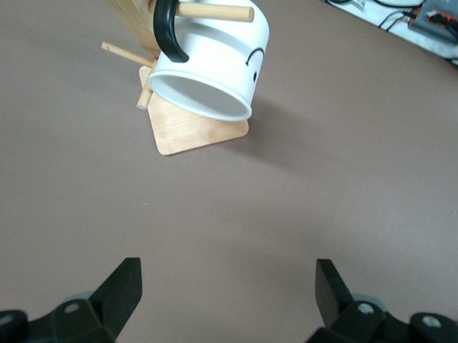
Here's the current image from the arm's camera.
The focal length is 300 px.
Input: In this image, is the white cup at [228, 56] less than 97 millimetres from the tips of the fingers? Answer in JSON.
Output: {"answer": false}
